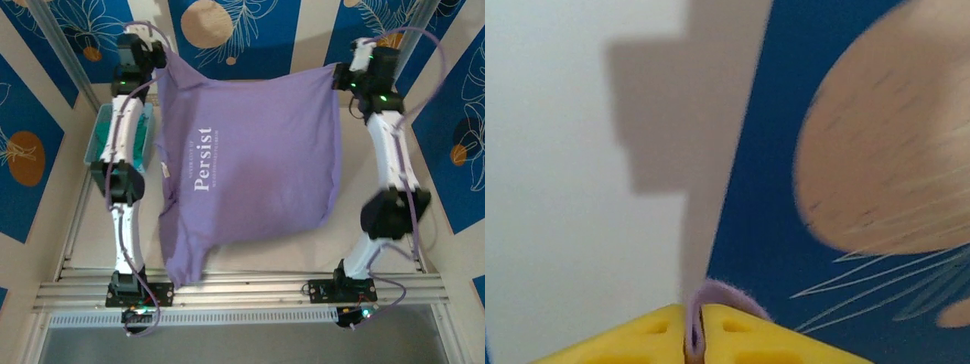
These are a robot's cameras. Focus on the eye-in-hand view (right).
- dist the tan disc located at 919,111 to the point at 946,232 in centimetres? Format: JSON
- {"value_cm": 8.8}
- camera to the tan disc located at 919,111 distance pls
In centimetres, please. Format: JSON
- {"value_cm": 19.6}
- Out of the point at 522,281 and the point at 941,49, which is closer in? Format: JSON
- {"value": "point at 941,49"}
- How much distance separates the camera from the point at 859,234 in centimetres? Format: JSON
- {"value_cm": 24.0}
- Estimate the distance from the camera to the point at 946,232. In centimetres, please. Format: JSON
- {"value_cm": 25.1}
